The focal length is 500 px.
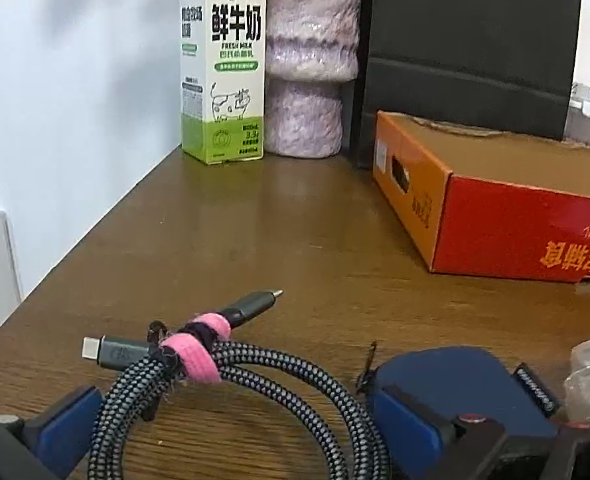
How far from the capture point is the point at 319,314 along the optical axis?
0.929 feet

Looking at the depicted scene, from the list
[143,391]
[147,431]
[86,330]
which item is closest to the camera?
[143,391]

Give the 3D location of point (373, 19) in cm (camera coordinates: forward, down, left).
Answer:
(51.3, -24.6, -9.2)

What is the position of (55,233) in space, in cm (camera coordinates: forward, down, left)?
(77.7, -1.5, 40.8)

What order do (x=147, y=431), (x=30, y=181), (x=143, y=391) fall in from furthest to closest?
(x=30, y=181), (x=147, y=431), (x=143, y=391)

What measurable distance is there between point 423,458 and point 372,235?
290mm

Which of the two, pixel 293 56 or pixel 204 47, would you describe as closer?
pixel 204 47

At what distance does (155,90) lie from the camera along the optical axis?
0.673 metres

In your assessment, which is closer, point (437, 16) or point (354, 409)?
point (354, 409)

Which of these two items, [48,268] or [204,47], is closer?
[204,47]

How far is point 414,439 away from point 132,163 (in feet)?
2.247

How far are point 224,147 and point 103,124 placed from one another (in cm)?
27.8

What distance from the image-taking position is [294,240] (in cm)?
37.2

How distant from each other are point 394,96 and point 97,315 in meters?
0.418

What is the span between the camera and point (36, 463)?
70mm

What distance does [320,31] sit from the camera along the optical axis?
50.9cm

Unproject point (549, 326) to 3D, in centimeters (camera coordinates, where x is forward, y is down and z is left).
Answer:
(28.9, 5.3, -16.7)

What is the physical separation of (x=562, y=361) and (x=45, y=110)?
75.1cm

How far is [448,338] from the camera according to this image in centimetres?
27.1

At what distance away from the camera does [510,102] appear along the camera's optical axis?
53.5 centimetres

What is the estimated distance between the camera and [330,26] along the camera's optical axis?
0.510 m

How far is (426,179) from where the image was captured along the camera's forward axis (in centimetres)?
35.0

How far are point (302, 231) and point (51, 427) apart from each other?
0.976ft
